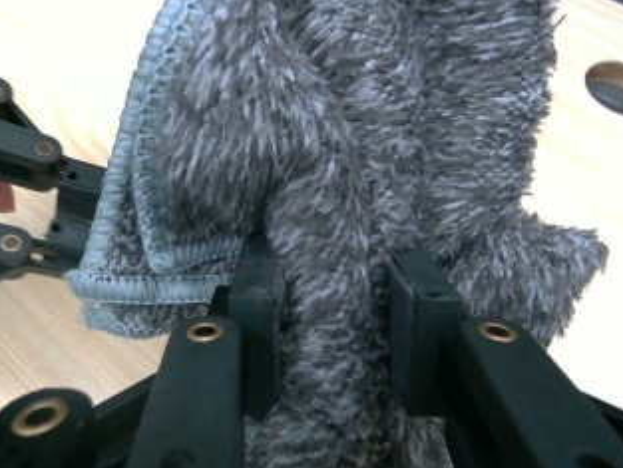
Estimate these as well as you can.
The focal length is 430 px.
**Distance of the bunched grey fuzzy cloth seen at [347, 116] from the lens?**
approx. 9.0 cm

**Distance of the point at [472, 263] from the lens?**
approx. 9.8 cm

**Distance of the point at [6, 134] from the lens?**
approx. 12.3 cm

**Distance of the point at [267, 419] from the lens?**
approx. 8.4 cm

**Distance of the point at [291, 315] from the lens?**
approx. 8.5 cm

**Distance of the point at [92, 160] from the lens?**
approx. 24.9 cm

